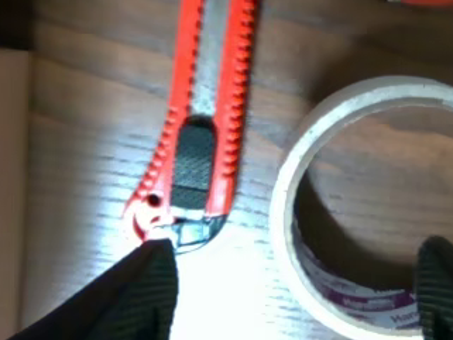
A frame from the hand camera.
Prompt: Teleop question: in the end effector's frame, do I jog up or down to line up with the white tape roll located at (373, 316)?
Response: down

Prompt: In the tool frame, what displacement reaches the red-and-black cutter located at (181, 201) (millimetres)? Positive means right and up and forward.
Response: [-40, -25, +59]

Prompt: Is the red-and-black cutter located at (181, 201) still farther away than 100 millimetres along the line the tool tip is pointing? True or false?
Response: false

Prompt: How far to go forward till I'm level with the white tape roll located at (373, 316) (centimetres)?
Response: 4.3

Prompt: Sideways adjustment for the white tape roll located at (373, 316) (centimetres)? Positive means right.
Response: +2.7

